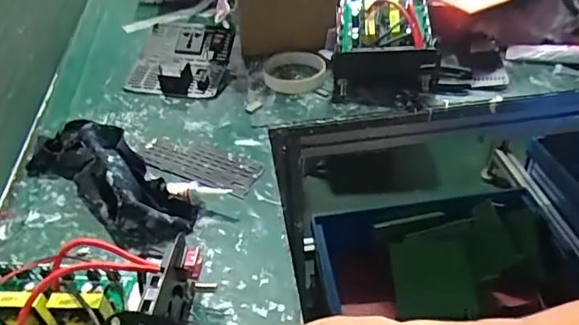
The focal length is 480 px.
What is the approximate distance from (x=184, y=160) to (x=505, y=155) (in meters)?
1.142

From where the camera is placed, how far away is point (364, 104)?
0.608 m

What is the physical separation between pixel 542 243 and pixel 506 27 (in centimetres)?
56.9

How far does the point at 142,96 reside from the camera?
0.644 meters

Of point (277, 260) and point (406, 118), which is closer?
point (277, 260)

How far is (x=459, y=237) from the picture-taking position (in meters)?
1.077

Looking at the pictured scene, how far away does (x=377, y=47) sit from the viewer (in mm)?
615

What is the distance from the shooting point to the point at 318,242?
1.101 meters

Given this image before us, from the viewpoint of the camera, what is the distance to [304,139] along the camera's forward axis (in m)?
0.609

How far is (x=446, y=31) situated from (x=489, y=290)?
617mm

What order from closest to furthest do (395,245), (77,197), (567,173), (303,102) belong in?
(77,197), (303,102), (395,245), (567,173)

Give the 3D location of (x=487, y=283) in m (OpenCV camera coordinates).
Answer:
(0.434, 0.265, 1.062)

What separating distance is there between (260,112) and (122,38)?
31.0cm

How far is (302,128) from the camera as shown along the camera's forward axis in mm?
597

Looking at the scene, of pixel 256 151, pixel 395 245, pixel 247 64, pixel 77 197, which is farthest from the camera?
pixel 395 245

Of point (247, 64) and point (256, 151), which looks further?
point (247, 64)

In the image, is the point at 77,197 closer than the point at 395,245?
Yes

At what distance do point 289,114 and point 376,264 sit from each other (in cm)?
57.5

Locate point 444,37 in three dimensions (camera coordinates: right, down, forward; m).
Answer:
(0.234, -0.189, 0.729)

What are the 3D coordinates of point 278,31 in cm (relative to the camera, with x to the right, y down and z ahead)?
(-1.5, -18.7, 68.8)

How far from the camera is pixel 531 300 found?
103.4 cm

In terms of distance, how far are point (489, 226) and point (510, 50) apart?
501 mm

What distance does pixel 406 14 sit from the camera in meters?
0.629
